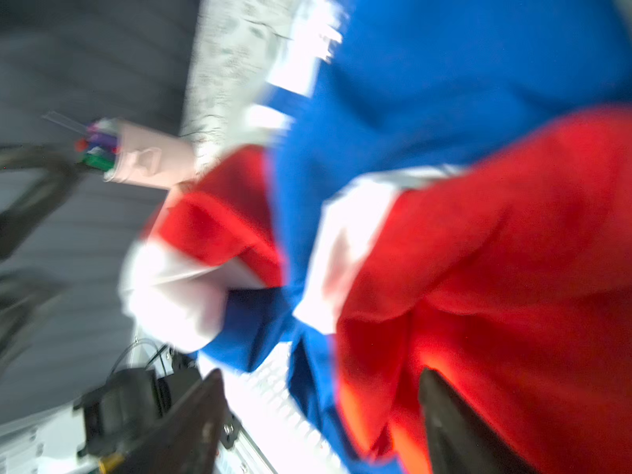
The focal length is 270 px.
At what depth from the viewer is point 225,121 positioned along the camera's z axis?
0.45 metres

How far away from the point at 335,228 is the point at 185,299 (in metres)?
0.09

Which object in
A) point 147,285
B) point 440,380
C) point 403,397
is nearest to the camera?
point 440,380

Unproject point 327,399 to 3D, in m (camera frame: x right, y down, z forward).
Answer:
(0.007, 0.092, 0.163)

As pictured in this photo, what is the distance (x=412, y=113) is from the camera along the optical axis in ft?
0.32

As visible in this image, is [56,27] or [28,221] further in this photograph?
[56,27]

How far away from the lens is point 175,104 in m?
0.56

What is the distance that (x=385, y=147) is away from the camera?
0.339 feet

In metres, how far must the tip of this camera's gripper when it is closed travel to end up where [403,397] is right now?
0.04

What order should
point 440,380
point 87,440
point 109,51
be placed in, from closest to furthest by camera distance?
point 440,380
point 87,440
point 109,51

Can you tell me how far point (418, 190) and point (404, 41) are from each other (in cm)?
4.9

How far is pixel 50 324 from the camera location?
52.8cm

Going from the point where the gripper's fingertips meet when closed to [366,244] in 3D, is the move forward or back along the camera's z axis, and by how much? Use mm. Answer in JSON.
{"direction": "forward", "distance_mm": 24}

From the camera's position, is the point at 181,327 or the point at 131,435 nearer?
the point at 181,327

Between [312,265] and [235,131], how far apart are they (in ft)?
1.19

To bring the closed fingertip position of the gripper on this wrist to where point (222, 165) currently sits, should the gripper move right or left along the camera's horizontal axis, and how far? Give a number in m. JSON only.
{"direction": "left", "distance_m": 0.051}

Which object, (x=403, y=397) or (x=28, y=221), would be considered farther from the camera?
(x=28, y=221)

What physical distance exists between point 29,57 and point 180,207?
52.3 centimetres

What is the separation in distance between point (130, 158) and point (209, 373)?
441mm

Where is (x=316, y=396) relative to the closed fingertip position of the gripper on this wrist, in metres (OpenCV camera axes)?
(-0.004, 0.054, 0.090)

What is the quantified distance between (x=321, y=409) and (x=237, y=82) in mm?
446

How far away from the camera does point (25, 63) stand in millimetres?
409

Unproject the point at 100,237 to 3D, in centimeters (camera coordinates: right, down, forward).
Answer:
(-42.4, 0.0, 54.2)

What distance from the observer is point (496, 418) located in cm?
9.0

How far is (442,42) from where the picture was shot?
0.284 ft

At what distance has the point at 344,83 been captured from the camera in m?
0.10

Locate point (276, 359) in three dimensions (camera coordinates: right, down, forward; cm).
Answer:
(-5.0, 14.6, 34.5)
